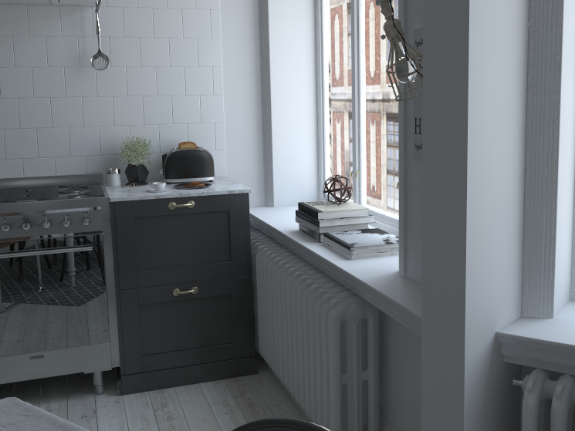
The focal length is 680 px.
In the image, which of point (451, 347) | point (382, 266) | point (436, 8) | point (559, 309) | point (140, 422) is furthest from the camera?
point (140, 422)

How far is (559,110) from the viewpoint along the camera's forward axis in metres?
1.93

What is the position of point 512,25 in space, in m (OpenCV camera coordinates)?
(0.62, -0.52, 1.84)

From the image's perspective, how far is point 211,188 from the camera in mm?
3698

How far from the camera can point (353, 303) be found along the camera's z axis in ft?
8.77

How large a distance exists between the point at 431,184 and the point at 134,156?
95.4 inches

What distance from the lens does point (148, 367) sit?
3634 mm

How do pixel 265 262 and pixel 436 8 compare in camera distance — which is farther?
pixel 265 262

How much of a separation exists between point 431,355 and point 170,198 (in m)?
1.99

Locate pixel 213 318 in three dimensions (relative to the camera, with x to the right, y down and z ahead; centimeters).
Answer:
(-40, 55, 371)

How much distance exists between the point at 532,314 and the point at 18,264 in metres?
2.42

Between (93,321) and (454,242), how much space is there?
2290 millimetres

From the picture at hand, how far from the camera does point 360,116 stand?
3676 mm

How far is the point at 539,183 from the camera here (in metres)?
1.98

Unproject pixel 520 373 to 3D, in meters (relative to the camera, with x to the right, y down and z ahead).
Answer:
(0.72, 0.49, 2.10)

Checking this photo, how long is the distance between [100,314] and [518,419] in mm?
2178

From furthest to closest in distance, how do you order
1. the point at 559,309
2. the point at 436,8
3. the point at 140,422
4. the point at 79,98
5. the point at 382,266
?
the point at 79,98
the point at 140,422
the point at 382,266
the point at 559,309
the point at 436,8

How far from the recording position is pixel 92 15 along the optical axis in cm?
386

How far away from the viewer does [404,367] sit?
263 cm

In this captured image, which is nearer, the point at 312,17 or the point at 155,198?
the point at 155,198

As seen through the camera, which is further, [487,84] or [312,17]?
[312,17]

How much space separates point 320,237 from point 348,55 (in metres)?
1.20

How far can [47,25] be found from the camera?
12.5 ft
